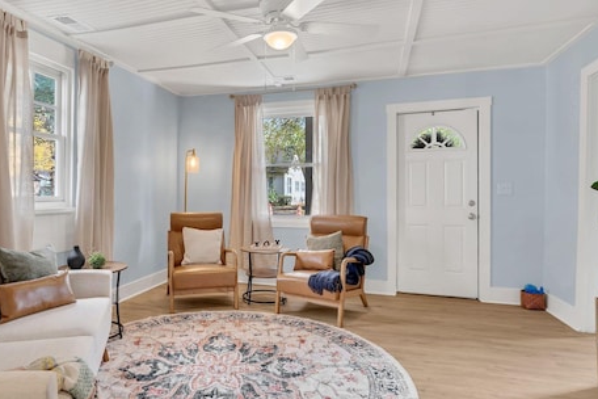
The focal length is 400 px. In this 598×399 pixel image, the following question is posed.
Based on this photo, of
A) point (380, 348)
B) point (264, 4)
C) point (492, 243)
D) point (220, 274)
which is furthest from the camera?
point (492, 243)

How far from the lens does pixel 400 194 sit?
491 cm

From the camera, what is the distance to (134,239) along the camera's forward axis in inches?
175

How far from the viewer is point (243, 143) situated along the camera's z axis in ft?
16.8

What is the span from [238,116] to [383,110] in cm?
183

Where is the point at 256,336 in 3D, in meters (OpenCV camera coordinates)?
(-0.36, 1.13, 3.30)

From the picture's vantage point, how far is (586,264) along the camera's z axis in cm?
373

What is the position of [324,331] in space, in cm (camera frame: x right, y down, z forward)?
(20, 113, 351)

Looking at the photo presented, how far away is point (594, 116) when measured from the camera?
3.61 metres

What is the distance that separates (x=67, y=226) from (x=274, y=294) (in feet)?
7.95

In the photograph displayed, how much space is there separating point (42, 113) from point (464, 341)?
13.5 feet

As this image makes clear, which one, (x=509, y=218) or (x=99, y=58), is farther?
(x=509, y=218)

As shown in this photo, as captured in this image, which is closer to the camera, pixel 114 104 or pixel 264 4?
pixel 264 4

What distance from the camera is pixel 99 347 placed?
2.27m

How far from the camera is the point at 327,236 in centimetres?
430

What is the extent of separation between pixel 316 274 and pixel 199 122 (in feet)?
9.33

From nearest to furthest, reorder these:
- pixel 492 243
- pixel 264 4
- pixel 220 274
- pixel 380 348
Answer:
1. pixel 264 4
2. pixel 380 348
3. pixel 220 274
4. pixel 492 243

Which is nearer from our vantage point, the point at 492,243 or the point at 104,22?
the point at 104,22

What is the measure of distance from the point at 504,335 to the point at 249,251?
2409 millimetres

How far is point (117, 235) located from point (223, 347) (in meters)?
1.91

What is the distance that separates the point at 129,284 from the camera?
14.1 feet

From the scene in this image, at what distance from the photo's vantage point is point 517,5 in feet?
9.98

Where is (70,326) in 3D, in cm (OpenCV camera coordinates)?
(-131, 72, 217)
